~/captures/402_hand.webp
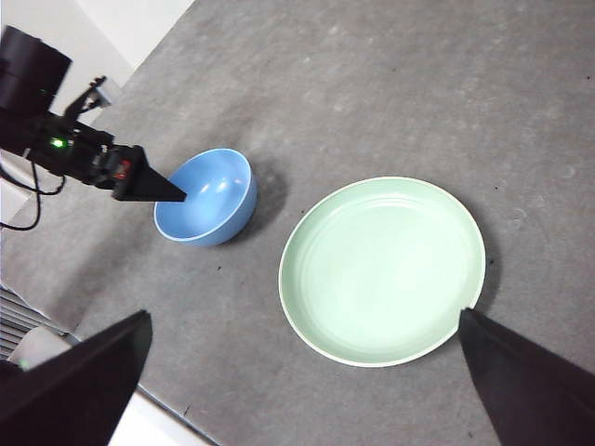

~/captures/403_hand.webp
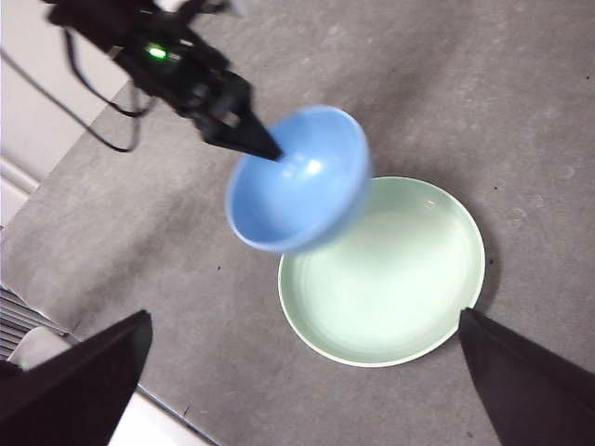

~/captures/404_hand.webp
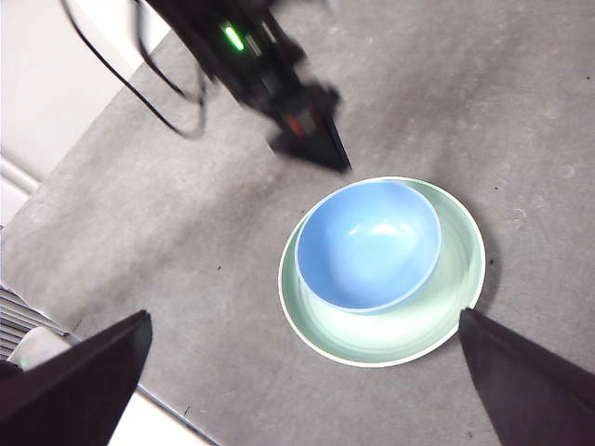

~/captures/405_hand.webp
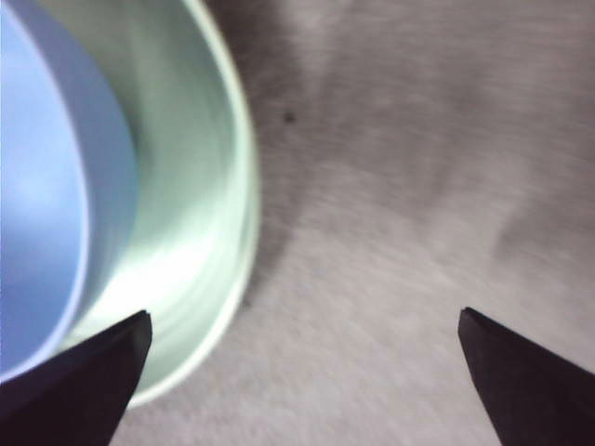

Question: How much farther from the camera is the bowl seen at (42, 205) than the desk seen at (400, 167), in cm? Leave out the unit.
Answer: 2.9

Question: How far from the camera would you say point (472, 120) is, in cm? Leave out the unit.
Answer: 14.0

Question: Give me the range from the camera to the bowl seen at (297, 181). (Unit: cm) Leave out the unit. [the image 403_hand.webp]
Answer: 41.6

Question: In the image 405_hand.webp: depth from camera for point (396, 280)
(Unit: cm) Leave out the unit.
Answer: 15.7

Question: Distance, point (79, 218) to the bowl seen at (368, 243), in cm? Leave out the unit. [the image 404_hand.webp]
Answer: 47.3

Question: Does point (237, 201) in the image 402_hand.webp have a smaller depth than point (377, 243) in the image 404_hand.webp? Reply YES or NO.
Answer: NO.

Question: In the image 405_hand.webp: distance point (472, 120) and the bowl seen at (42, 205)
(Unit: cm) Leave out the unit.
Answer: 17.2

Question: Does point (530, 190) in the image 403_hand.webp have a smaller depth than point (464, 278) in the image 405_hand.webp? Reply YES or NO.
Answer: NO.

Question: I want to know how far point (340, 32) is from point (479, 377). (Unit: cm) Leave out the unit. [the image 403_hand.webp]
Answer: 64.5

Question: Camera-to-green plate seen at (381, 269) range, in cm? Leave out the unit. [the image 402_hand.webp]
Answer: 41.6

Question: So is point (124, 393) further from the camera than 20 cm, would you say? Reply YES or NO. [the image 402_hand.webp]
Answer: NO.

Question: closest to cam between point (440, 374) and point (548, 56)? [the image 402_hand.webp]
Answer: point (440, 374)

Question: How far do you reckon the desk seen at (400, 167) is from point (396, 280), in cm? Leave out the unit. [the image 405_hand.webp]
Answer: 4.2

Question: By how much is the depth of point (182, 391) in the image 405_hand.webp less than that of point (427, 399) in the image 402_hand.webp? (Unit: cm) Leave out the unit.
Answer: 15.3

